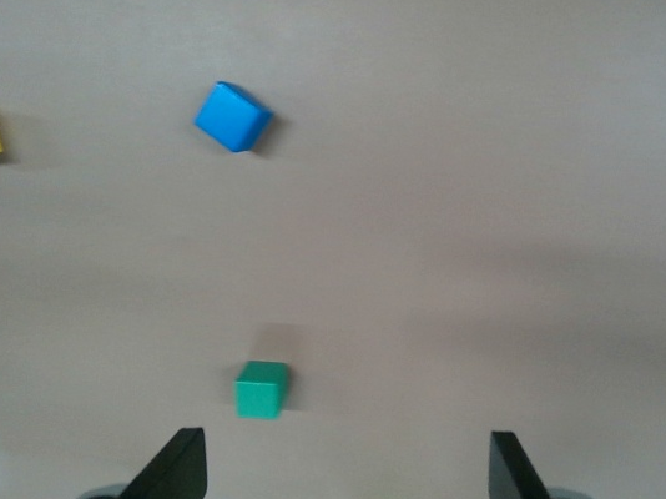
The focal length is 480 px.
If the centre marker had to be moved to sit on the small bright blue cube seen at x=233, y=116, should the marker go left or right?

left

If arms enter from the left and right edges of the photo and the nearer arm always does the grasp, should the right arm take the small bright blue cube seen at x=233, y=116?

no

